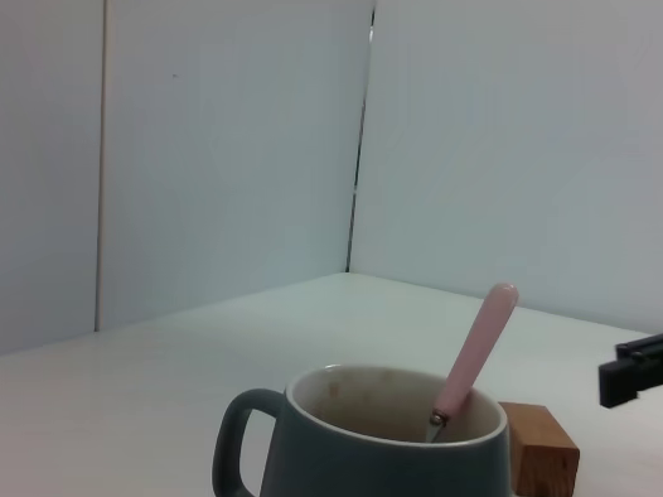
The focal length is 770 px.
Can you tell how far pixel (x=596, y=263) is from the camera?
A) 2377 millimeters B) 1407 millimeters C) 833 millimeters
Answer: C
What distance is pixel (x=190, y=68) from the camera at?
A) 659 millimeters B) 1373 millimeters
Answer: A
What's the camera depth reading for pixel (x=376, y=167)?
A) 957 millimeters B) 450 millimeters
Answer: A
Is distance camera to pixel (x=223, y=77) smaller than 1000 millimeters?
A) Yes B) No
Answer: A
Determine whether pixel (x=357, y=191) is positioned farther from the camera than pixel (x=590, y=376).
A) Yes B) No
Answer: A
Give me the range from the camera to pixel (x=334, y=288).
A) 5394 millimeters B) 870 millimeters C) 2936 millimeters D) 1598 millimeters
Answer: B
